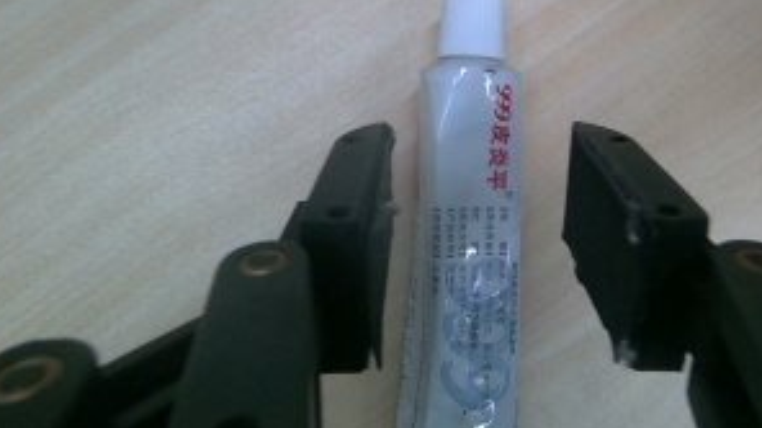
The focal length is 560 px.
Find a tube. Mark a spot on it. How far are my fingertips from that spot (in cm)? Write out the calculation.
Where the fingertips would meet: pixel (475, 171), depth ≈ 11.4 cm
Tube: pixel (459, 372), depth ≈ 10.8 cm
Forward = object depth - fingertip depth = 10.8 - 11.4 = -0.6 cm
Right of the fingertips ≈ -0.3 cm
Down from the fingertips ≈ 3.9 cm
Distance = √(forward² + right² + down²) = √((-0.6)² + (-0.3)² + 3.9²) = 4.0 cm
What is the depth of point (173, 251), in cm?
12.6
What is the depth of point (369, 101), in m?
0.132
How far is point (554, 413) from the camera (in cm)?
13.4
